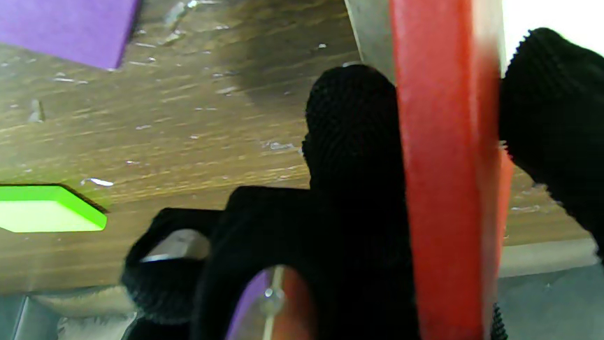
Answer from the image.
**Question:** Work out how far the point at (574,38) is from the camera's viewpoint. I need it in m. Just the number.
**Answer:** 0.089

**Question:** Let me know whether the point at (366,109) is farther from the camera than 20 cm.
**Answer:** No

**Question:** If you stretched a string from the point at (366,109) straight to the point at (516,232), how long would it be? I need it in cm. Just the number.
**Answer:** 29.5

